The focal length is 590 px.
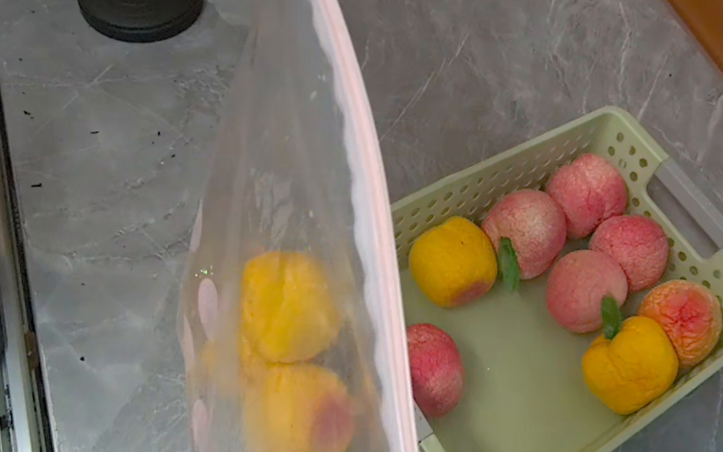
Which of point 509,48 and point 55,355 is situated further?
point 509,48

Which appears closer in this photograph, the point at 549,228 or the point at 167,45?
the point at 549,228

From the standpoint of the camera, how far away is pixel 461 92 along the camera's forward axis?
611 mm

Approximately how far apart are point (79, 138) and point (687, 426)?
1.816ft

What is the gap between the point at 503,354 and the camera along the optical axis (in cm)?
45.2

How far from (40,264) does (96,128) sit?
0.13 meters

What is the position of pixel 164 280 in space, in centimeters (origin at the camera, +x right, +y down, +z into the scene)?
(-15.1, 4.3, 48.3)

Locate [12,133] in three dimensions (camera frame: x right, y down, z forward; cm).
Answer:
(-29.0, -6.7, 55.4)

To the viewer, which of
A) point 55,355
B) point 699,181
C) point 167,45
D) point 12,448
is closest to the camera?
point 12,448

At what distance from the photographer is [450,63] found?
631 mm

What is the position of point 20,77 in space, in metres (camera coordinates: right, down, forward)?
(-0.298, -0.116, 0.588)

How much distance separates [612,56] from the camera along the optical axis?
65.6 cm

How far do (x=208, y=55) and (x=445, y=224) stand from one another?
0.989ft

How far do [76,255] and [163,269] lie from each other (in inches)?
2.62

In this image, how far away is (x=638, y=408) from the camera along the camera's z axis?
15.85 inches

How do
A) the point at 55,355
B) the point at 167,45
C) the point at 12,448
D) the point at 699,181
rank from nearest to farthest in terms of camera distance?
the point at 12,448
the point at 55,355
the point at 699,181
the point at 167,45

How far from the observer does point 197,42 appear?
0.62 m

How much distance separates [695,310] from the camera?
410mm

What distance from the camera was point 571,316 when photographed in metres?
0.43

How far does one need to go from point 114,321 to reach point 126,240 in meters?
0.07

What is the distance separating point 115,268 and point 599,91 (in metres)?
0.49

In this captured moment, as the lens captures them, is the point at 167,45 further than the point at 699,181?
Yes

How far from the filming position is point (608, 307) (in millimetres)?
415
